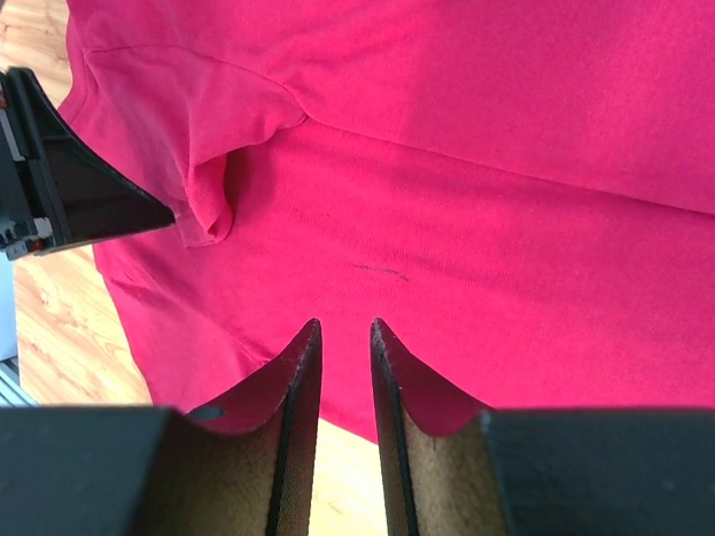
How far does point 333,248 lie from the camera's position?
276 millimetres

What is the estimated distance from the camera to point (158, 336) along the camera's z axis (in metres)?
0.388

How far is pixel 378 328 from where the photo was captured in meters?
0.133

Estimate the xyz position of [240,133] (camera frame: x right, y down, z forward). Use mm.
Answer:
(-69, -79, 260)

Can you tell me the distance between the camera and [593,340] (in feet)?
0.701

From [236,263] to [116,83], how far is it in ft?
0.572

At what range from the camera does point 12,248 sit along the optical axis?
10.05 inches

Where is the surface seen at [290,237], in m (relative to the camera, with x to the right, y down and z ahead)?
(-0.044, -0.020, 0.291)

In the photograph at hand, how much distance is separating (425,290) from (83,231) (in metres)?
0.208

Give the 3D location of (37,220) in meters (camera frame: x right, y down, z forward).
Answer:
(-0.173, -0.025, 0.234)

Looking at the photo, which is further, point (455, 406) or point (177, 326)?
point (177, 326)

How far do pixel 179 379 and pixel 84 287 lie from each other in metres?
0.148

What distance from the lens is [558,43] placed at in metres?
0.192

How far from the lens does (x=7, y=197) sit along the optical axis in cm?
22.6

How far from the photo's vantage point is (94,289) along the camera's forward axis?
1.401 ft

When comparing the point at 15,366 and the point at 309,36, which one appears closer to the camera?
the point at 309,36

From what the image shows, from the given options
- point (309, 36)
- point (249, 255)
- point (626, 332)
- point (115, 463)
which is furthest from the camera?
point (249, 255)

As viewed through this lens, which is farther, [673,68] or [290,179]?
[290,179]

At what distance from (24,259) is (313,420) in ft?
1.726

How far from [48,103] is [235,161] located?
109mm

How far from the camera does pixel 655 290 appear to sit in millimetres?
197

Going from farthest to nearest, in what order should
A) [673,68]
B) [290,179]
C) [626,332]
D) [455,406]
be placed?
1. [290,179]
2. [626,332]
3. [673,68]
4. [455,406]

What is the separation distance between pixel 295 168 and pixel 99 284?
0.875 feet
